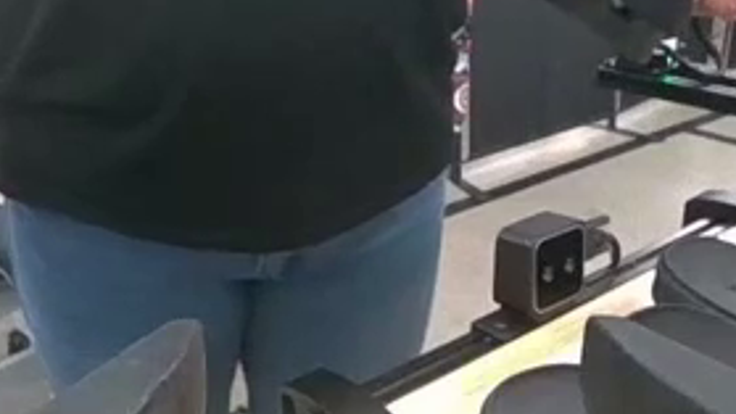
(1) Are the camera and the surface at x=225, y=135 separated by more than 0.26 meters? Return a boolean.
Solution: True
(2) So how far is the surface at x=225, y=135 from the surface at x=597, y=143?
Solution: 3.04 meters.
(3) Of the surface at x=494, y=159 and the surface at x=59, y=207, which lies nearer to the camera?
Solution: The surface at x=59, y=207.
(4) I want the one farther from the camera, the surface at x=526, y=238 or the surface at x=637, y=209.
Solution: The surface at x=637, y=209.
(5) distance from camera to the surface at x=597, y=143?
Solution: 3.39 meters.
